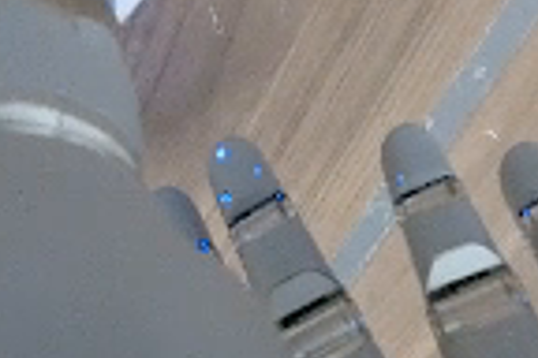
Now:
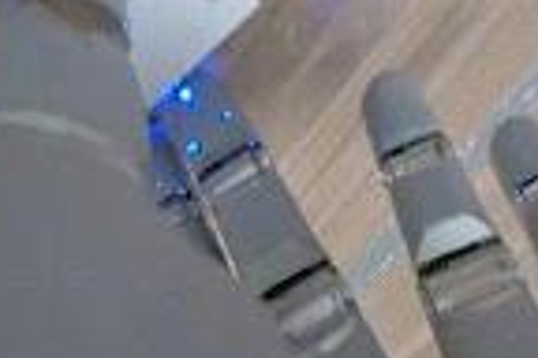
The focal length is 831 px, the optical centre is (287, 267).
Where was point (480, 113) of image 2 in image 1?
[430, 92]
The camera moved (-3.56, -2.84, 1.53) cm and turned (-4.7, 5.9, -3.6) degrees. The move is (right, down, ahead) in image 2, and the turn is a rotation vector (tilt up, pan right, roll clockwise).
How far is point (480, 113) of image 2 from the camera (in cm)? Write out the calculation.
Same point in image 1: (430, 92)
Lens distortion: small, but non-square pixels can throw off triangulation
Estimated depth ~ 25.1 cm
